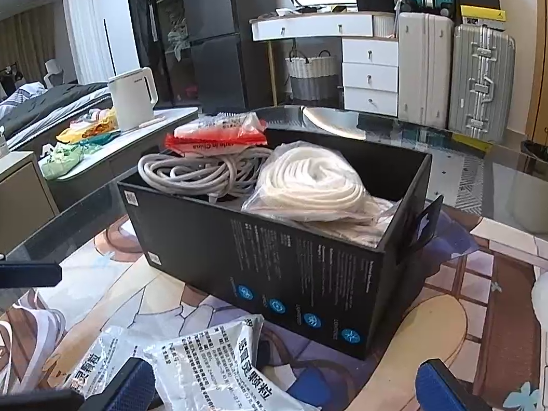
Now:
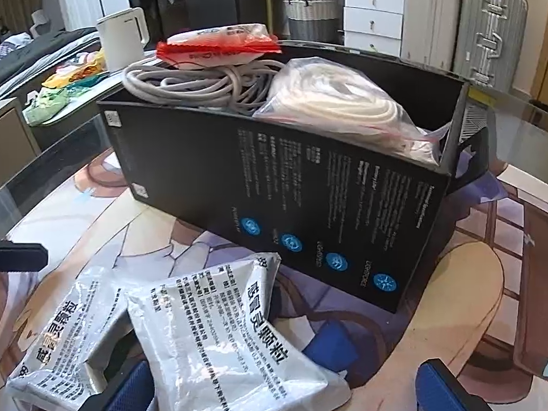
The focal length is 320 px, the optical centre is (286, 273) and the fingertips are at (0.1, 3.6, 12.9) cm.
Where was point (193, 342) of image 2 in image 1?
[198, 387]
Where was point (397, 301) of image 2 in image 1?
[363, 350]
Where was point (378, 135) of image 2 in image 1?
[338, 219]
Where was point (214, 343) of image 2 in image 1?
[214, 387]
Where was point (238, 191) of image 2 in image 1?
[233, 265]
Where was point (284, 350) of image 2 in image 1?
[268, 388]
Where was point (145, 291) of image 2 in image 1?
[157, 348]
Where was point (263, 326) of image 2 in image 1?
[251, 371]
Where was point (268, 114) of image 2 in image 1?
[253, 207]
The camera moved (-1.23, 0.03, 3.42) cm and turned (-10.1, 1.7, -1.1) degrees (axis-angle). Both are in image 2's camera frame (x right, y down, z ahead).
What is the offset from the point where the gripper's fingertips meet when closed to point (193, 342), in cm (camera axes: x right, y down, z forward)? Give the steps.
Match in image 1: (198, 387)
Lens distortion: too large to triangulate
Depth ~ 11.2 cm
Right of the camera ~ -3.4 cm
Down from the camera ~ 2.5 cm
From the fingertips = (right, down, depth) - fingertips = (-3.4, 2.5, 11.2) - (0.1, 3.6, 12.9) = (-3.5, -1.1, -1.7) cm
Would the fingertips close on that exact spot? maybe
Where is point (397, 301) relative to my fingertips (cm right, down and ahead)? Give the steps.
Match in image 1: (363, 350)
Lens distortion: small
Corrected for the turn = (363, 350) rotated by (10.1, -1.7, 1.1) degrees = (350, 293)
Disparity in x = 350 - 397 = -47 px
Pixels from centre = 350 - 286 = 64 px
Depth = (focal length * move right - pixels from centre * move ahead) / disparity = (320 * (-1.23) - 64 * 3.42) / (-47) = (-393.6 - 218.88) / (-47) = -612.48 / (-47) = 13.0 cm
Right of the camera ~ 4.7 cm
Down from the camera ~ 1.2 cm
From the fingertips = (right, down, depth) - fingertips = (4.7, 1.2, 13.0) - (0.1, 3.6, 12.9) = (4.6, -2.4, 0.1) cm
Would the fingertips close on that exact spot? no
